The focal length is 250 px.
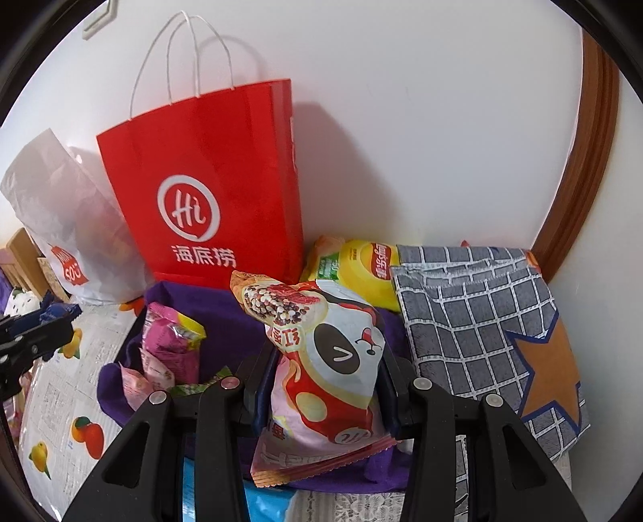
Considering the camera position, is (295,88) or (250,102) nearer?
(250,102)

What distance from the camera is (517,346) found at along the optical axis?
9.66 inches

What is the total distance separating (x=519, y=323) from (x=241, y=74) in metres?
0.484

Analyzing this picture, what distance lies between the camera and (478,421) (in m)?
0.060

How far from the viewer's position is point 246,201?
0.218 meters

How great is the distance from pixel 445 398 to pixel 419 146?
310mm

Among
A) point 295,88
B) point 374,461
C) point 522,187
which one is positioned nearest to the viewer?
point 374,461

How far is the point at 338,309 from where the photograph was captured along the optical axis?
9.1cm

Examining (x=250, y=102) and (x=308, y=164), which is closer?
(x=250, y=102)

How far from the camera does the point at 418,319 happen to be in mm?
245

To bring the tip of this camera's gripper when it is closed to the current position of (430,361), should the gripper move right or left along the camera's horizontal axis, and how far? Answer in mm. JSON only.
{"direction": "right", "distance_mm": 100}

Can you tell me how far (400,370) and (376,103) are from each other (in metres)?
0.293

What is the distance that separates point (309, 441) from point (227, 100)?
8.62 inches

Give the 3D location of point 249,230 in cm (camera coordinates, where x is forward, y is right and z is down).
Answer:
(24.2, -7.8, -4.4)

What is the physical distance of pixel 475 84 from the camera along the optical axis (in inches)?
8.06

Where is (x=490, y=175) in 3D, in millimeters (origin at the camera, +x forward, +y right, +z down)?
(294, 249, -149)

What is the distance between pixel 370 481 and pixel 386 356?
0.159 m

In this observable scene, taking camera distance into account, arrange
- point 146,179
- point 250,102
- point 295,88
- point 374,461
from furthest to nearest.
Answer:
point 295,88
point 146,179
point 374,461
point 250,102

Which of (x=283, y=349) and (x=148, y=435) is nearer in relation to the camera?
(x=148, y=435)

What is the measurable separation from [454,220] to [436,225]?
0.106ft

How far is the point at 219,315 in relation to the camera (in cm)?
31.0

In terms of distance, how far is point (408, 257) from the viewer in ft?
1.056

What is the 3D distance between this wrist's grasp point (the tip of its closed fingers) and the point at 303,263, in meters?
0.236

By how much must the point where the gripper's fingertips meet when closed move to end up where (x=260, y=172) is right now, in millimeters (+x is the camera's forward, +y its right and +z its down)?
(66, -58, -123)

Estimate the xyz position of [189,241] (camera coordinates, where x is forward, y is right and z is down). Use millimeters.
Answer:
(261, -163, -39)

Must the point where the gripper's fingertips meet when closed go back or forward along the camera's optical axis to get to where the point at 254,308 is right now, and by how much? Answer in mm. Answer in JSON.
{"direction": "back", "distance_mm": 41}

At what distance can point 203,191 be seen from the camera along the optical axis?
0.213m
